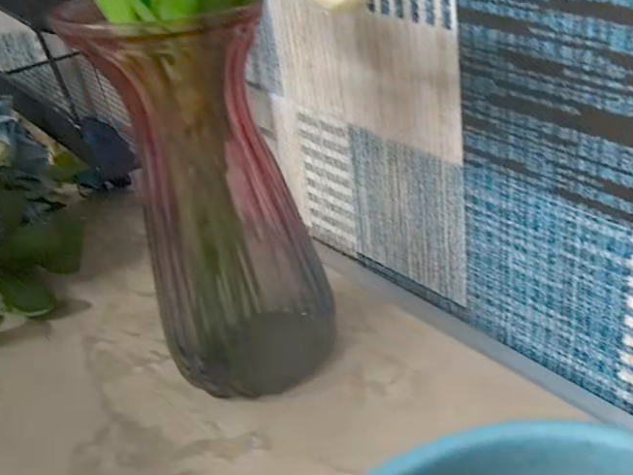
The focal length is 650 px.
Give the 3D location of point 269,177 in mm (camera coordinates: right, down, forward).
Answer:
(-22, -31, 416)

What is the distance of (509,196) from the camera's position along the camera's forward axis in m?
0.431

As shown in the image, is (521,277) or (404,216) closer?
(521,277)

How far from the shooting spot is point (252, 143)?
40.7 centimetres

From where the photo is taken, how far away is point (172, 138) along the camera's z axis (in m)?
0.394

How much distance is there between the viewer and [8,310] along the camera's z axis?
22.98 inches

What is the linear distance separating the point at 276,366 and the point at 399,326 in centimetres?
9.8

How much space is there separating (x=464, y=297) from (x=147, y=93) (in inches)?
9.85

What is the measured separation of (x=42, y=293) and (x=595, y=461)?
564 mm

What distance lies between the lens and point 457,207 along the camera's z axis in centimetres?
47.9

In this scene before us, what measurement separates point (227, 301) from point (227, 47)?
5.31 inches

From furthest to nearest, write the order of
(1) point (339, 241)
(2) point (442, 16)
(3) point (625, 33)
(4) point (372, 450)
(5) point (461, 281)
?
(1) point (339, 241) → (5) point (461, 281) → (2) point (442, 16) → (4) point (372, 450) → (3) point (625, 33)

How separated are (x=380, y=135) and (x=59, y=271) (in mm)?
270

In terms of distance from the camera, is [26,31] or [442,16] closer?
[442,16]

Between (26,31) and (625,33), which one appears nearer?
(625,33)

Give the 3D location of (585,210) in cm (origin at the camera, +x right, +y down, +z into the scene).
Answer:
(16.0, -1.7, 37.7)

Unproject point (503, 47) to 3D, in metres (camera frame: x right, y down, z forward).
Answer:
(0.111, -0.109, 0.393)

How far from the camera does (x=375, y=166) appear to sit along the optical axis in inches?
21.56

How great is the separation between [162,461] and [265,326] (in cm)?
9.1

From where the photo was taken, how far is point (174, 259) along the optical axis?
43.0cm

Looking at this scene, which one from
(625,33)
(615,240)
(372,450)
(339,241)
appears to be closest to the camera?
(625,33)

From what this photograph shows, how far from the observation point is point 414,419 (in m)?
0.408

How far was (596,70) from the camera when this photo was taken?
338 millimetres
